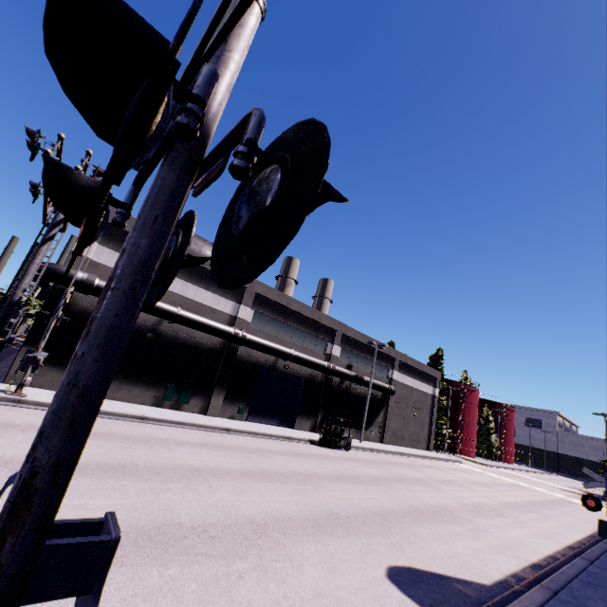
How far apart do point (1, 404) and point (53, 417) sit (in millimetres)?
15809

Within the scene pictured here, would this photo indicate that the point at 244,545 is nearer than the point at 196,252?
No

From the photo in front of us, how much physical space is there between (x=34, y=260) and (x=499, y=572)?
2088 centimetres

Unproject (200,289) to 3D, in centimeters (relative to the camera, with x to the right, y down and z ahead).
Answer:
(-750, -100, 2212)

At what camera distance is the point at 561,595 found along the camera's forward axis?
6.75 metres

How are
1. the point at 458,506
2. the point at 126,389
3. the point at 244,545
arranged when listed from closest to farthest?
the point at 244,545
the point at 458,506
the point at 126,389

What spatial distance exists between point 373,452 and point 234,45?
2933cm

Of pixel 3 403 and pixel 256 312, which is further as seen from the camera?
pixel 256 312

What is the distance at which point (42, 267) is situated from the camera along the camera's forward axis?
15.8m

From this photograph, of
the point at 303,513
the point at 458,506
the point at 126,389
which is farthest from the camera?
the point at 126,389

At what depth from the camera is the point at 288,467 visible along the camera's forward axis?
13586 millimetres

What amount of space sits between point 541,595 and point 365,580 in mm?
3971

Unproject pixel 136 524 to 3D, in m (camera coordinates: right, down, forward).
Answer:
(-3.23, 4.27, 5.85)

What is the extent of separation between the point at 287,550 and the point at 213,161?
7.52 metres

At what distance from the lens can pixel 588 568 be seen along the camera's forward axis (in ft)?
29.6

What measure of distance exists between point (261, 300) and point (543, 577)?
21413mm

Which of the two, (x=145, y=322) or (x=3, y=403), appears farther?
(x=145, y=322)

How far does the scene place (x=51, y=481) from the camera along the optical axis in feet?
3.81

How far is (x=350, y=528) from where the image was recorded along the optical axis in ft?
27.2

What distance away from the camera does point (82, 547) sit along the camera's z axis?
1.28m

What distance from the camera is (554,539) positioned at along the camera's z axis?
1253 cm

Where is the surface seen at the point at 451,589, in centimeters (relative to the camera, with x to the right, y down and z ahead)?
(312, 601, 638)

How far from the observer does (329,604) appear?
4.92m
